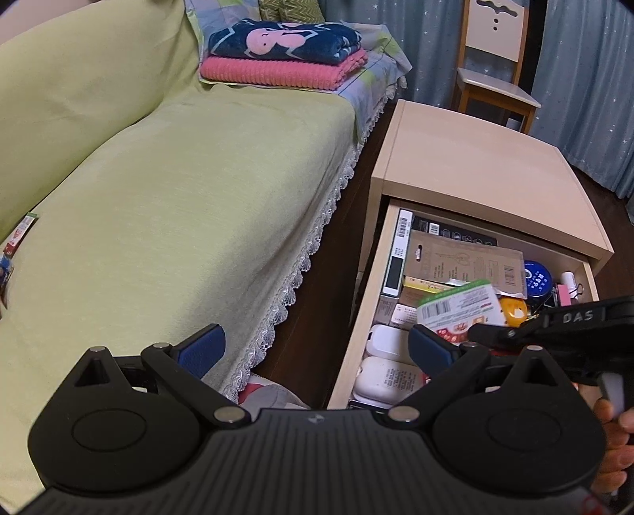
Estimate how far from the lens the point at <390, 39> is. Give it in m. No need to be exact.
1.01 m from the camera.

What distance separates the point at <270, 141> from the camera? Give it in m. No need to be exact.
Estimated at 0.53 m.

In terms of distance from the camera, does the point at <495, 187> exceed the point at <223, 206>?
no

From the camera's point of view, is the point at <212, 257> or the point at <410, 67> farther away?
The point at <410, 67> is further away.

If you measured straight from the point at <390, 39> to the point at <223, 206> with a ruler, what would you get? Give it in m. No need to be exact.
My estimate is 1.17 m.

